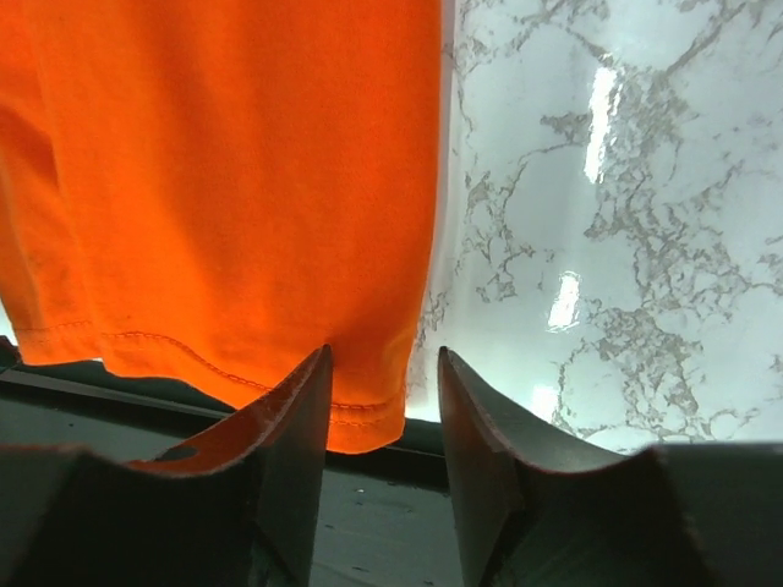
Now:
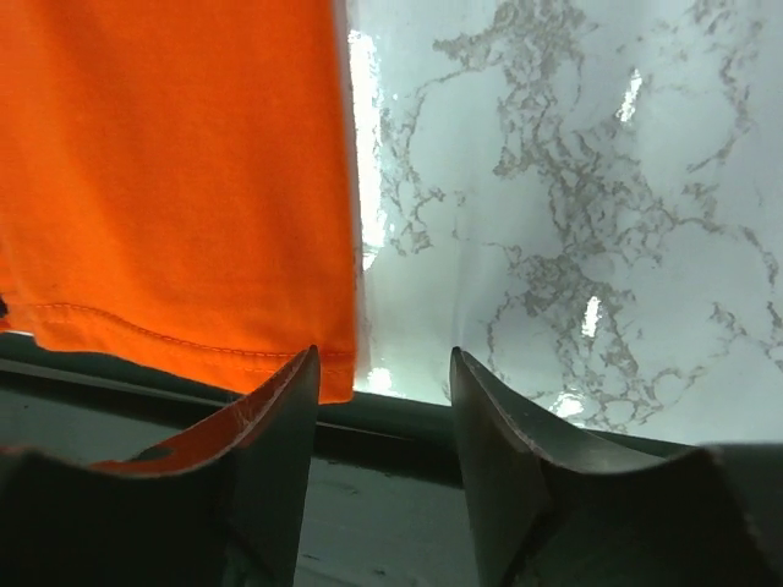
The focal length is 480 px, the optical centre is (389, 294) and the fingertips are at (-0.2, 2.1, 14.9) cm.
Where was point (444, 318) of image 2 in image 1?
[520, 358]
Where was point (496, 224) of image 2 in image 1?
[581, 279]
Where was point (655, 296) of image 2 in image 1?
[721, 347]
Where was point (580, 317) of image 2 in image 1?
[649, 362]
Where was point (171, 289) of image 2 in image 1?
[250, 324]
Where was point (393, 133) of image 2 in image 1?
[491, 194]
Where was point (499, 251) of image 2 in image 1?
[581, 303]
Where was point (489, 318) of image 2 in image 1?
[563, 360]
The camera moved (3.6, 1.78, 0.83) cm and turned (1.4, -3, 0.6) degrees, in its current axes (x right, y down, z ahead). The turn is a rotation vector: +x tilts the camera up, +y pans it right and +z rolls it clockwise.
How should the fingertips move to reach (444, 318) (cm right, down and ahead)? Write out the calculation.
In image 1: (520, 358)
Lens distortion: small
Corrected for the turn = (520, 358) rotated by (-1.4, 3, -0.6) degrees = (549, 370)
Parallax in x = 549 - 444 = 105 px
Pixels from centre = 549 - 389 = 160 px
Depth = (focal length · move right - pixels from centre · move ahead) / parallax = (480 · 3.6 - 160 · 0.83) / 105 = (1728 - 132.8) / 105 = 1595.2 / 105 = 15.2 cm
Right of the camera = (x - centre x) · depth / focal length = (444 - 389) · 15.2 / 480 = 1.7 cm
Down from the camera = (y - centre y) · depth / focal length = (318 - 294) · 15.2 / 480 = 0.8 cm
Offset = (right, down, depth) - fingertips = (1.7, 0.8, 15.2) - (-0.2, 2.1, 14.9) = (1.9, -1.3, 0.3) cm
Is that point where the fingertips would close? maybe
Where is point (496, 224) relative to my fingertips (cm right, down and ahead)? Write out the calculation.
In image 1: (581, 279)
Lens distortion: small
Corrected for the turn = (581, 279) rotated by (-1.4, 3, -0.6) degrees = (611, 288)
Parallax in x = 611 - 496 = 115 px
Pixels from centre = 611 - 389 = 222 px
Depth = (focal length · move right - pixels from centre · move ahead) / parallax = (480 · 3.6 - 222 · 0.83) / 115 = (1728 - 184.26) / 115 = 1543.74 / 115 = 13.4 cm
Right of the camera = (x - centre x) · depth / focal length = (496 - 389) · 13.4 / 480 = 3.0 cm
Down from the camera = (y - centre y) · depth / focal length = (224 - 294) · 13.4 / 480 = -2.0 cm
Offset = (right, down, depth) - fingertips = (3.0, -2.0, 13.4) - (-0.2, 2.1, 14.9) = (3.2, -4.1, -1.5) cm
Is that point where the fingertips would close? no
